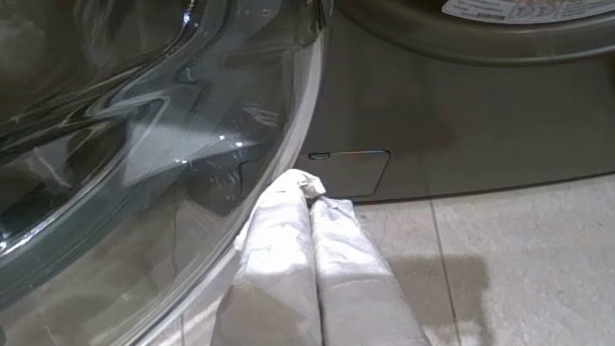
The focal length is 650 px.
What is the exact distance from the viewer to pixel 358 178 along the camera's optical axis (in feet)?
2.39

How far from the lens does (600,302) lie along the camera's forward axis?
2.584 feet

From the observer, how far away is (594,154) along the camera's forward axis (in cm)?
79.4

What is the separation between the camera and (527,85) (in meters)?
0.63

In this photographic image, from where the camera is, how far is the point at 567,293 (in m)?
0.79

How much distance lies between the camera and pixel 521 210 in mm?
833

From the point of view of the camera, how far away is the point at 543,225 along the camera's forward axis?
0.83 metres

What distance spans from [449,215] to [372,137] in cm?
21.4

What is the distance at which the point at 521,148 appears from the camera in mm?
735

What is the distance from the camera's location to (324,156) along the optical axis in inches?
26.34

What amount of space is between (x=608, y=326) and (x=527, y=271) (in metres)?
0.11

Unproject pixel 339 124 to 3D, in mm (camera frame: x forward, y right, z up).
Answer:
(626, 28, 44)

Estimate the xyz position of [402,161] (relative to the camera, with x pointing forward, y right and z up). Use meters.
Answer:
(0.706, 0.098, 0.010)

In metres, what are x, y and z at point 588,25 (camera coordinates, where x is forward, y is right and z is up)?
(0.597, 0.239, 0.124)
